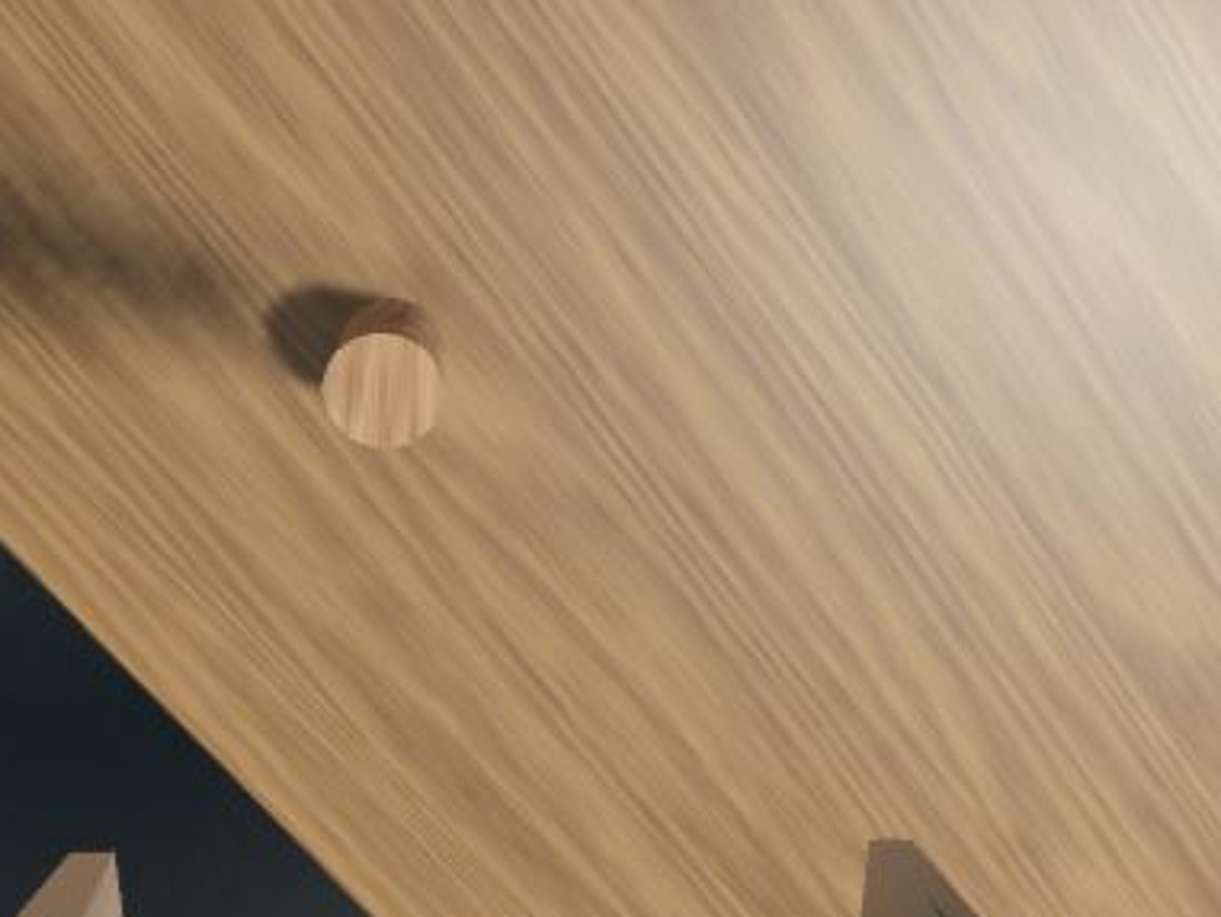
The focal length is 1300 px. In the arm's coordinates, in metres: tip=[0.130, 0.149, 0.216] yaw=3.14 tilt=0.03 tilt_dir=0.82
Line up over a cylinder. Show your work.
Cylinder: at (389, 373)
Going straight down, the gripper lands at: (503, 400)
Gap right in the image ≈ -0.020 m
Gap up in the image ≈ 0.013 m
Image right, in the arm's axes = (cos(yaw), sin(yaw)) = (cos(3.14), sin(3.14)) = (-1.000, 0.002)
Image up, in the arm's axes = (-sin(yaw), cos(yaw)) = (-0.002, -1.000)
Move = gap right × image right + gap up × image up = -0.020 × (-1.000, 0.002) + 0.013 × (-0.002, -1.000) = (0.020, -0.013) m
New position = tip + move = (0.130, 0.149) + (0.020, -0.013) = (0.150, 0.136) m
Distance to move = √(0.020² + (-0.013)²) = 0.024 m
Lined up before moving (within 0.02 m)? 0.024 ≥ 0.02, so no
